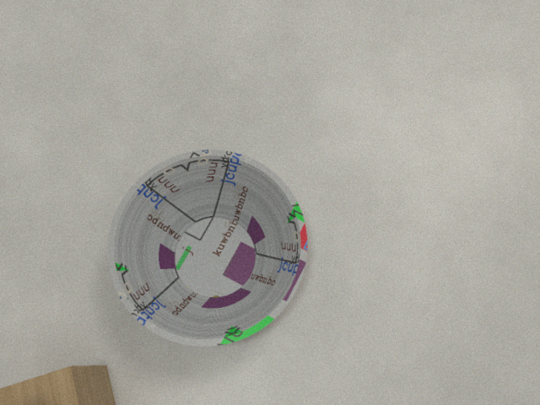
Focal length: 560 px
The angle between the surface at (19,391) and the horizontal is 0 deg.
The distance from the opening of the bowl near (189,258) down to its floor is 34 mm.
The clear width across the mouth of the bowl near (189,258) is 85 mm.
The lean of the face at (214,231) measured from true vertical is 90 deg.
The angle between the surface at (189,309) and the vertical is 33 deg.
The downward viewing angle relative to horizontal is 74 deg.
